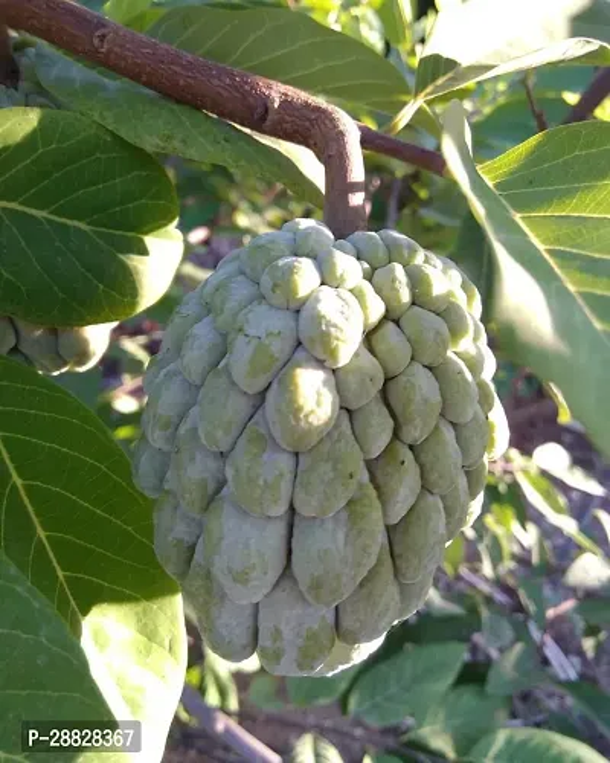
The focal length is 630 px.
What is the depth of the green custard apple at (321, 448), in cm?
12.8
